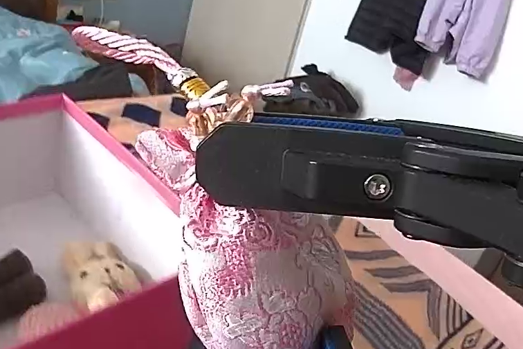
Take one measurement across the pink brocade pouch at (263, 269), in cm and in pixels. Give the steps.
Actual span ≈ 4.4 cm
Edge pixels: (185, 307), (333, 237)
Apparent span = √((333 − 185)² + (307 − 237)²) = 164 px
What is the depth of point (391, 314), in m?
0.392
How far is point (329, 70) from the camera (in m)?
1.759
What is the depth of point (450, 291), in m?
0.450
